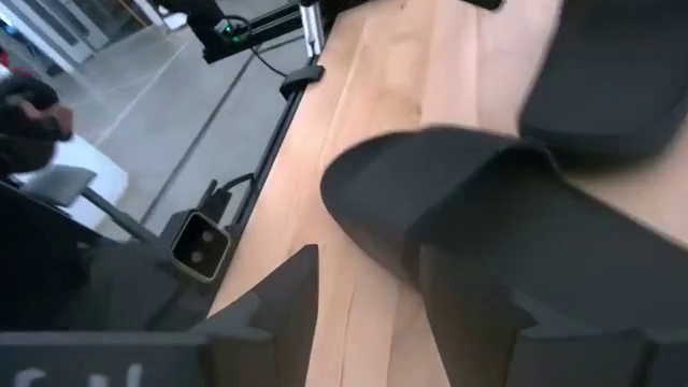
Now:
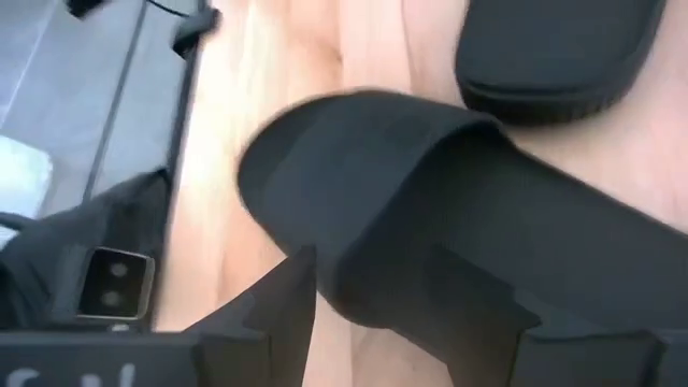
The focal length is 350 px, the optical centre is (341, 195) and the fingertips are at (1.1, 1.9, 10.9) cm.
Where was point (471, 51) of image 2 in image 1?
[534, 107]
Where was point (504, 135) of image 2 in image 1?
[550, 162]
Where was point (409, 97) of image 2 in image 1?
[473, 132]
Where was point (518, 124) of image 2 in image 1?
[572, 167]
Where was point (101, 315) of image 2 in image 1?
[188, 266]
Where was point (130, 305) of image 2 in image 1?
[207, 266]
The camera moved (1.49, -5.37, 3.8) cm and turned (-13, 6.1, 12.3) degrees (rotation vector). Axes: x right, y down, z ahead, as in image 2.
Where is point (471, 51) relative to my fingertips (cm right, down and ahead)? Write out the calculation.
Match in image 1: (534, 107)
Lens distortion: small
With the camera's turn undone = (534, 107) rotated by (13, -6.1, -12.3) degrees = (472, -15)
Shift in y = -15 - 51 = -66 px
Pixels from centre = -15 - 195 = -210 px
Depth = (focal length * move down - pixels from centre * move ahead) / shift = (350 * (-5.37) - (-210) * 3.8) / (-66) = (-1879.5 - (-798)) / (-66) = -1081.5 / (-66) = 16.4 cm
Right of the camera = (x - centre x) * depth / focal length = (471 - 341) * 16.4 / 350 = 6.1 cm
Down from the camera = (y - centre y) * depth / focal length = (51 - 195) * 16.4 / 350 = -6.7 cm
Offset = (right, down, depth) - fingertips = (6.1, -6.7, 16.4) - (1.1, 1.9, 10.9) = (5.0, -8.6, 5.5) cm
Between the fingers? no
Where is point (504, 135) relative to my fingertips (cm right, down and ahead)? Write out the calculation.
Match in image 1: (550, 162)
Lens distortion: small
With the camera's turn undone = (550, 162) rotated by (13, -6.1, -12.3) degrees = (493, 42)
Shift in y = 42 - 135 = -93 px
Pixels from centre = 42 - 195 = -153 px
Depth = (focal length * move down - pixels from centre * move ahead) / shift = (350 * (-5.37) - (-153) * 3.8) / (-93) = (-1879.5 - (-581.4)) / (-93) = -1298.1 / (-93) = 14.0 cm
Right of the camera = (x - centre x) * depth / focal length = (504 - 341) * 14.0 / 350 = 6.5 cm
Down from the camera = (y - centre y) * depth / focal length = (135 - 195) * 14.0 / 350 = -2.4 cm
Offset = (right, down, depth) - fingertips = (6.5, -2.4, 14.0) - (1.1, 1.9, 10.9) = (5.4, -4.3, 3.1) cm
Between the fingers? no
